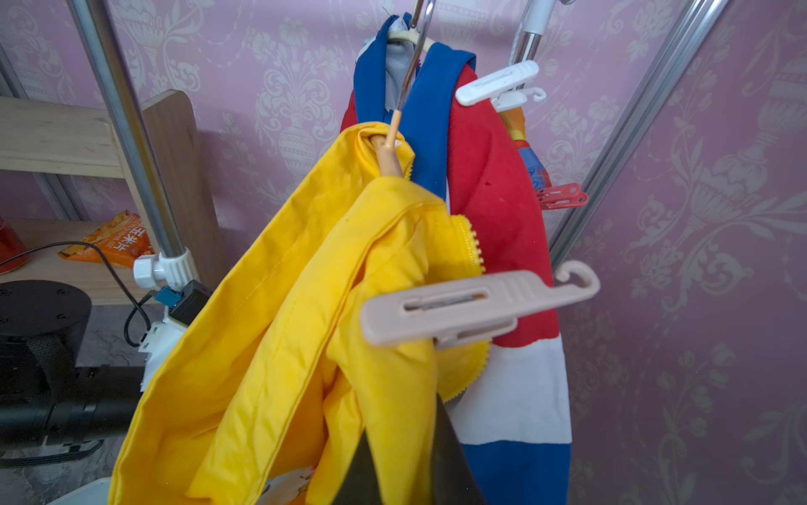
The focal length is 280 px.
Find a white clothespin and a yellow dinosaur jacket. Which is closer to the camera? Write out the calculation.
White clothespin: at (494, 86), depth ≈ 20.0 cm
Yellow dinosaur jacket: at (385, 228), depth ≈ 9.6 cm
Depths: 9.6 < 20.0
Closer: yellow dinosaur jacket
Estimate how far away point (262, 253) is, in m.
0.164
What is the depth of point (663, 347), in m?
0.384
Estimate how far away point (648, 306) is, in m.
0.418
